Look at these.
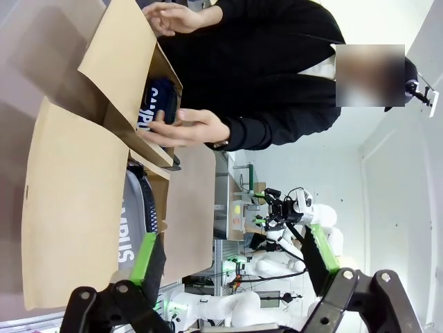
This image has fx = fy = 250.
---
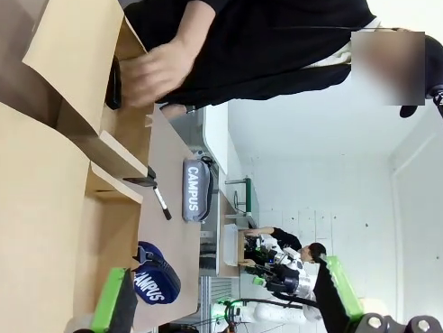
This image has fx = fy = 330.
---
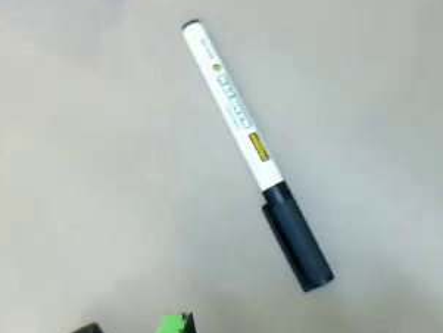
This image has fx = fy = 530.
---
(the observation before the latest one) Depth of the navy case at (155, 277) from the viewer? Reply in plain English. I'd estimate 72.9 centimetres.
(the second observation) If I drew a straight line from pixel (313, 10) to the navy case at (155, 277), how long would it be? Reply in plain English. Straight line: 74.0 centimetres.
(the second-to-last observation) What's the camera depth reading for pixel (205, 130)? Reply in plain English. Maybe 149.3 centimetres.
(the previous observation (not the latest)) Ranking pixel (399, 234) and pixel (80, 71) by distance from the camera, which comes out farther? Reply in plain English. Pixel (399, 234), it's more distant.
